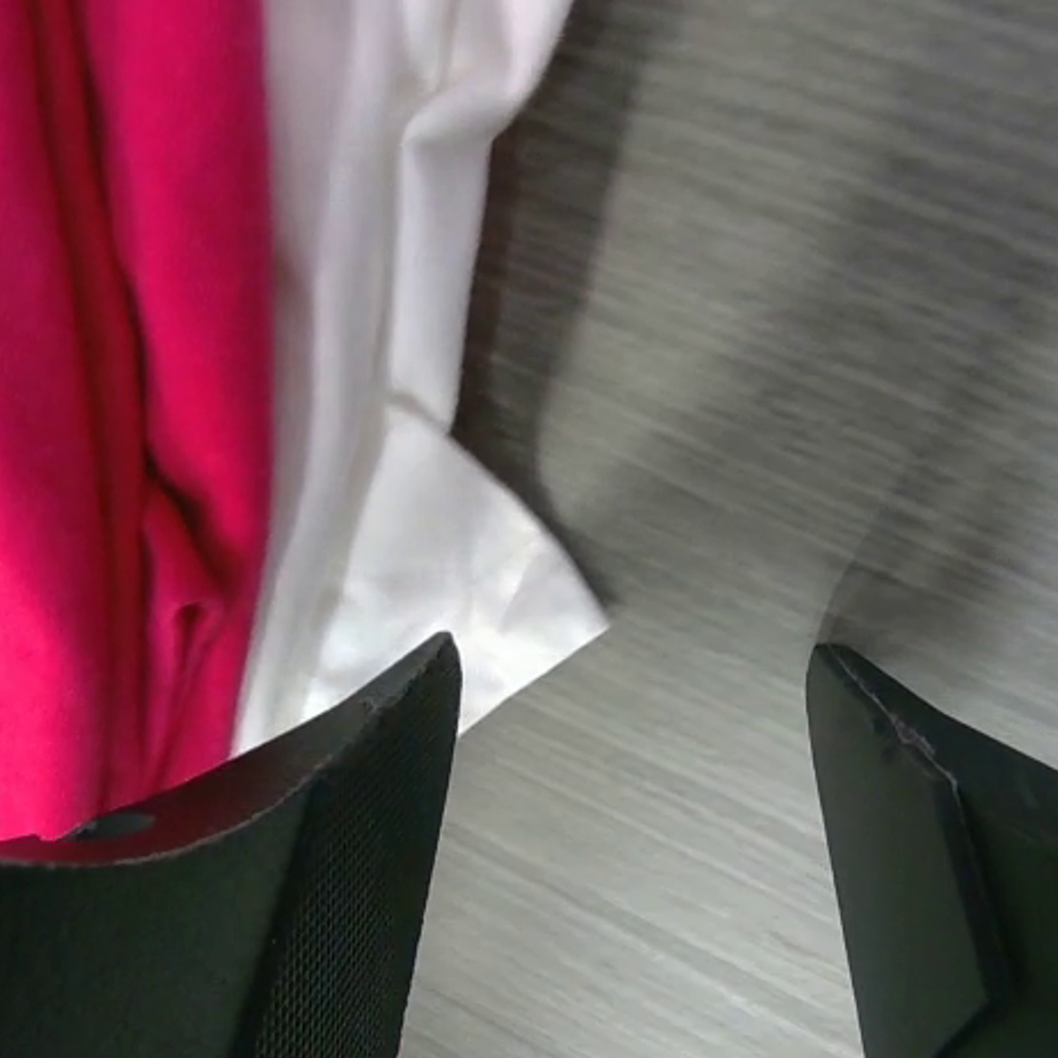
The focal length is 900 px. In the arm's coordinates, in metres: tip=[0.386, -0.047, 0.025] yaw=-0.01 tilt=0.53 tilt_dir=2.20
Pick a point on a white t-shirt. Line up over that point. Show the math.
White t-shirt: pixel (385, 342)
Going straight down, the gripper lands at: (666, 627)
Gap right in the picture ≈ -0.032 m
Gap up in the picture ≈ 0.054 m
Picture right, in the arm's axes = (cos(yaw), sin(yaw)) = (cos(-0.01), sin(-0.01)) = (1.000, -0.010)
Picture up, in the arm's axes = (-sin(yaw), cos(yaw)) = (0.010, 1.000)
Move = gap right × picture right + gap up × picture up = -0.032 × (1.000, -0.010) + 0.054 × (0.010, 1.000) = (-0.031, 0.054) m
Goal = tip + move = (0.386, -0.047) + (-0.031, 0.054) = (0.355, 0.007) m
Length of the move = √((-0.031)² + 0.054²) = 0.062 m
Lined up to begin with (within 0.02 m)? 0.062 ≥ 0.02, so no
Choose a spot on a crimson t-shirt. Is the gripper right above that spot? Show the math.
Crimson t-shirt: pixel (88, 411)
Going straight down, the gripper lands at: (666, 627)
Gap right in the picture ≈ -0.045 m
Gap up in the picture ≈ 0.054 m
Picture right, in the arm's axes = (cos(yaw), sin(yaw)) = (cos(-0.01), sin(-0.01)) = (1.000, -0.010)
Picture up, in the arm's axes = (-sin(yaw), cos(yaw)) = (0.010, 1.000)
Move = gap right × picture right + gap up × picture up = -0.045 × (1.000, -0.010) + 0.054 × (0.010, 1.000) = (-0.044, 0.054) m
Goal = tip + move = (0.386, -0.047) + (-0.044, 0.054) = (0.342, 0.007) m
Length of the move = √((-0.044)² + 0.054²) = 0.070 m
Lined up (within 0.02 m)? 0.070 ≥ 0.02, so no
